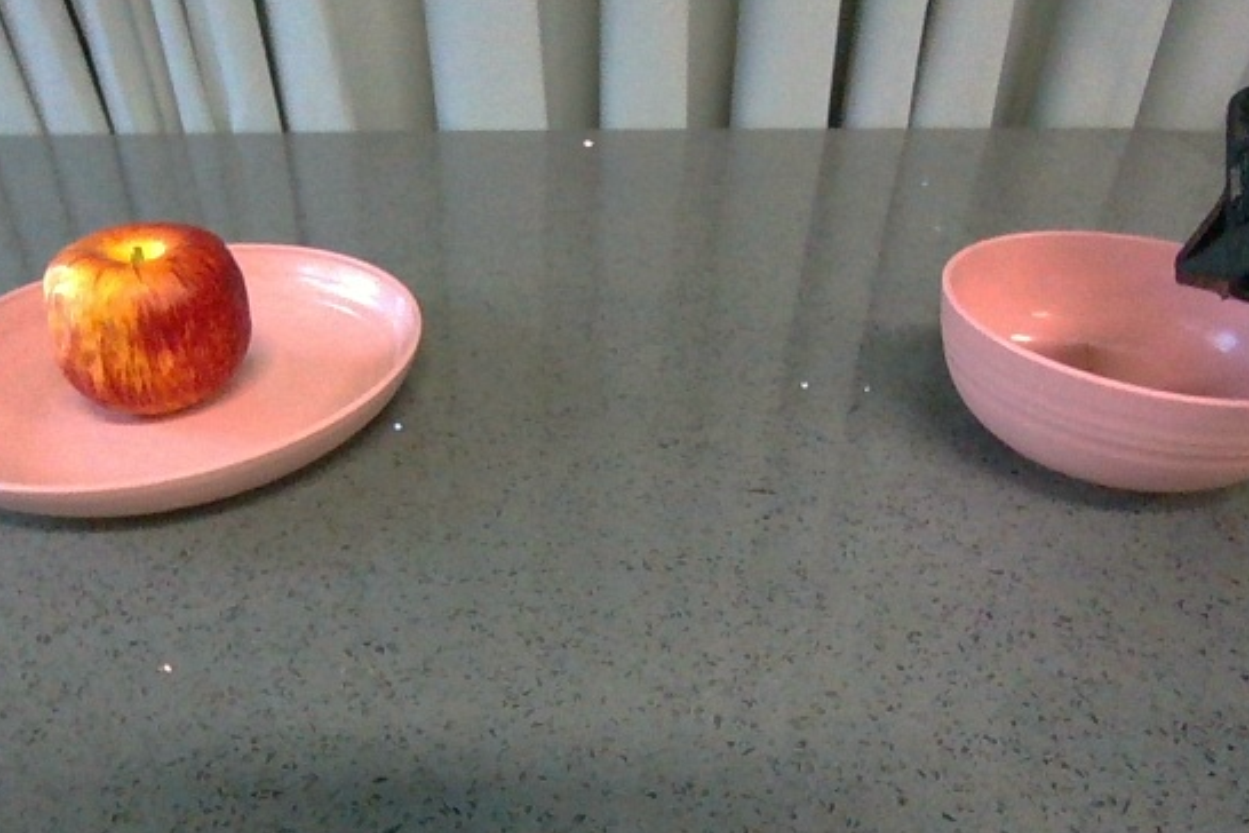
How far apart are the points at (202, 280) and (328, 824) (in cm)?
19.9
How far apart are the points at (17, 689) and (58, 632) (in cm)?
2.1
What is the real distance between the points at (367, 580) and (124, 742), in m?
0.08
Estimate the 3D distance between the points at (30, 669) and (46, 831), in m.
0.06
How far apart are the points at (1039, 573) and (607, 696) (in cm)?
14.7
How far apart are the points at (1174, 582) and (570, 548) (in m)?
0.19
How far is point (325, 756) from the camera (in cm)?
22.7
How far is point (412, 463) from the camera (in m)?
0.33
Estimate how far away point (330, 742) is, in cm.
23.0
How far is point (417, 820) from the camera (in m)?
0.21
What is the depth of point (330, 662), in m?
0.25
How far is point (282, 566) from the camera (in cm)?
28.6
